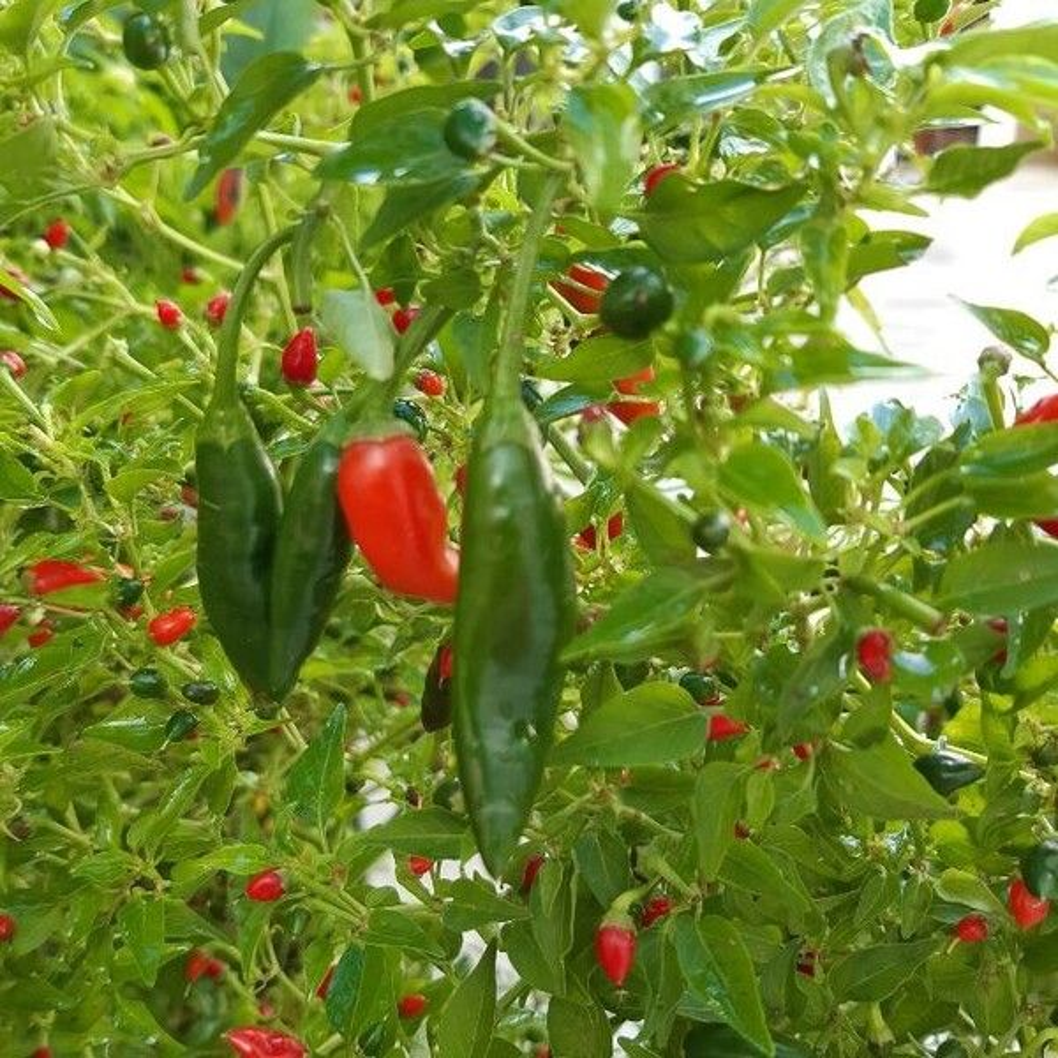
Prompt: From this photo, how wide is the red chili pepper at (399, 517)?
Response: 16 millimetres

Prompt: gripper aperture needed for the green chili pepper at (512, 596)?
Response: 17 millimetres

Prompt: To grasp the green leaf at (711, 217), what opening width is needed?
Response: 12 millimetres

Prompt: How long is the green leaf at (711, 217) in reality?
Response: 25 millimetres

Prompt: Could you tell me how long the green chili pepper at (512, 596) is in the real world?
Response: 107 millimetres

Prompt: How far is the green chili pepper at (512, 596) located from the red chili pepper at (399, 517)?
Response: 31 millimetres

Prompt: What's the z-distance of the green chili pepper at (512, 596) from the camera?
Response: 369 millimetres

